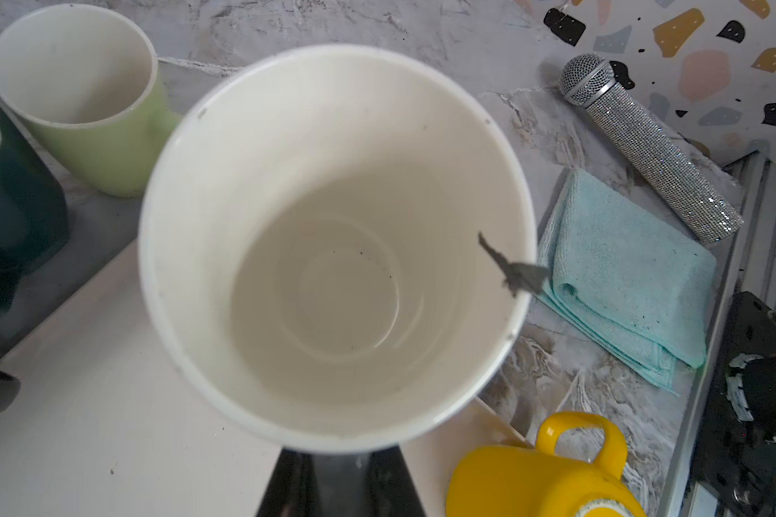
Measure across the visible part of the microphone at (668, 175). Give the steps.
True span: about 23.7 cm
Edges: (570, 60), (722, 239)
Span in pixels = sqrt((722 - 570)^2 + (239 - 60)^2) = 235 px
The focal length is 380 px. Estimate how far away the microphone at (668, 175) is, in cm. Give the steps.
Distance from the camera = focal length * true span / span in pixels = 380 * 23.7 / 235 = 38.3 cm
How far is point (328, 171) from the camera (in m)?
0.120
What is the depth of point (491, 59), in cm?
44.5
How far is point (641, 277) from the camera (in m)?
0.370
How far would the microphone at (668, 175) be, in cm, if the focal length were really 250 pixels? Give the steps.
Distance from the camera = focal length * true span / span in pixels = 250 * 23.7 / 235 = 25.2 cm
